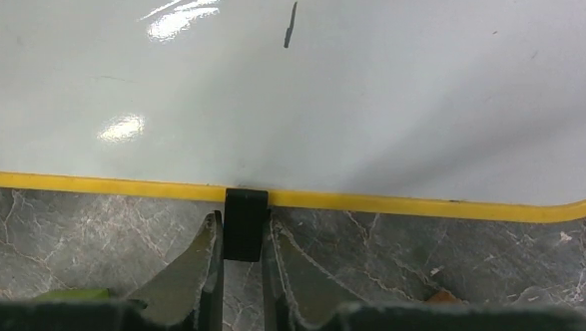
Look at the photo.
### The board near <249, 84> to the black clip near <245, 223>, how far?
5cm or so.

### What distance is the board near <249, 84> from the camera at?
15cm from the camera.

### the depth at the short dark stroke near <291, 25>?
The depth is 14cm.

### Tell me which of the black clip near <245, 223> and the spot at pixel <413, 259> is more distant from the lens.
The spot at pixel <413, 259> is more distant.

### How far from the camera would you say the spot at pixel <556, 146> is?
It's about 16cm away.

### Give me the range from the camera to the spot at pixel <180, 38>.
Approximately 14cm.

### How far back from the lens is the spot at pixel <498, 111>?
About 15cm from the camera.

